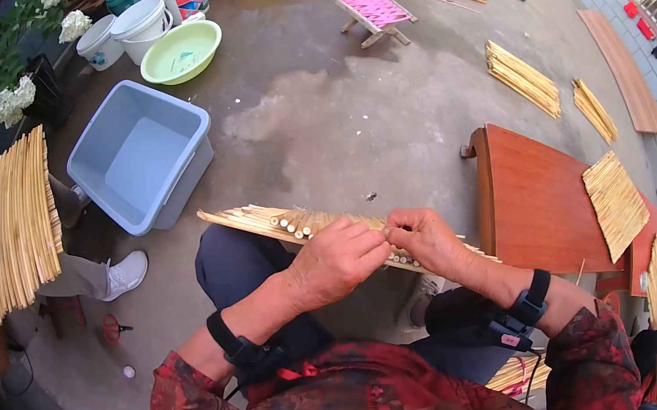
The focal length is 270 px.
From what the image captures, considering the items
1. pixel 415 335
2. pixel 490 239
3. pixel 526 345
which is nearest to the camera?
pixel 526 345

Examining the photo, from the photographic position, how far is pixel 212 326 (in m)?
0.26

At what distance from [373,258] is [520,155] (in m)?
0.75

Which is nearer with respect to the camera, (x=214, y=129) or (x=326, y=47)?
(x=214, y=129)

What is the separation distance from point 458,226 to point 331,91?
2.117 ft

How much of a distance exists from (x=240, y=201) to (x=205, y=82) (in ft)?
1.73

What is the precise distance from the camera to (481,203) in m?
0.72

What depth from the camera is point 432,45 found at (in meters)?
1.02

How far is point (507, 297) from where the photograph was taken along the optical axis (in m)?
0.23

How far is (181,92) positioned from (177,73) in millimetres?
93

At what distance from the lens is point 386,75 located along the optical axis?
955 mm

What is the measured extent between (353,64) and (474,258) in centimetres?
93.0

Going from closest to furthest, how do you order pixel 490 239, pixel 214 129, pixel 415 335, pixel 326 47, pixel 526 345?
pixel 526 345 < pixel 490 239 < pixel 415 335 < pixel 214 129 < pixel 326 47

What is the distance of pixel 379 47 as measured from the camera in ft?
3.26

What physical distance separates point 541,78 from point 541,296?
4.756 ft

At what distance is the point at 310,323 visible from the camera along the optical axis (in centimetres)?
46.2

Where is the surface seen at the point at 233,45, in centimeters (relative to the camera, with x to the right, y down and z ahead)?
(-41.6, -69.0, 96.5)

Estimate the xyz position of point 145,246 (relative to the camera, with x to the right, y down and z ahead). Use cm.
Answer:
(-61.5, 12.7, 74.7)

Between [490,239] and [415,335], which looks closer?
[490,239]

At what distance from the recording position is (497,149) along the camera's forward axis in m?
0.70

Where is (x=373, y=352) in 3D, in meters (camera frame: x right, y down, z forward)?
(0.064, 0.216, 0.351)

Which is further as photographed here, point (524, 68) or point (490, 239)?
point (524, 68)

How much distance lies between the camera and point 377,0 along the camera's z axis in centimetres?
88.2
